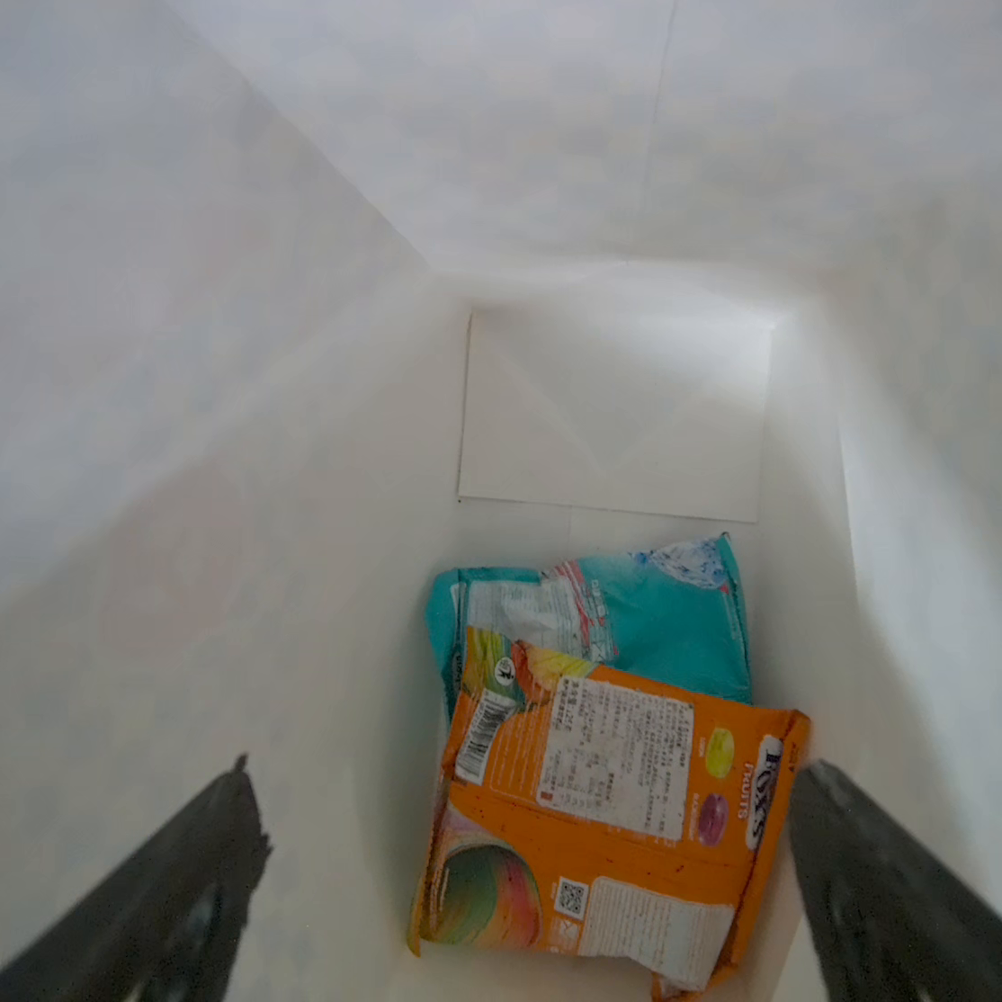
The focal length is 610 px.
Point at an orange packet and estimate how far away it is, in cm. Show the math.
Position in the image: (610, 816)
Endpoints: (439, 789), (772, 857)
Size in pixels = √((772 - 439)² + (857 - 789)²) = 340 px
Actual size ≈ 13.9 cm
Depth = focal length · actual size / size in pixels = 610 · 13.9 / 340 = 24.9 cm
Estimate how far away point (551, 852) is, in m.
0.245
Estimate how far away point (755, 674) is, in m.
0.282
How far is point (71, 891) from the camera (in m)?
0.130
